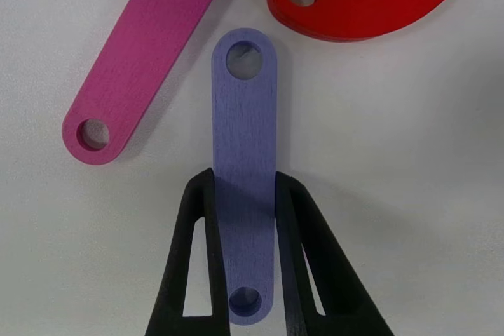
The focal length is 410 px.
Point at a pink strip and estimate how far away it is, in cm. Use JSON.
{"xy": [137, 67], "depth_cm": 9.4}
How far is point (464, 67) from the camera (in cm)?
9.8
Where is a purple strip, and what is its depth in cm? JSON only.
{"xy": [244, 104], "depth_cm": 9.9}
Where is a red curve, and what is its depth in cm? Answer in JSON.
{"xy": [360, 6], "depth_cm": 9.3}
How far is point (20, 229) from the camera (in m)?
0.112
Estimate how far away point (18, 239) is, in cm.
11.3
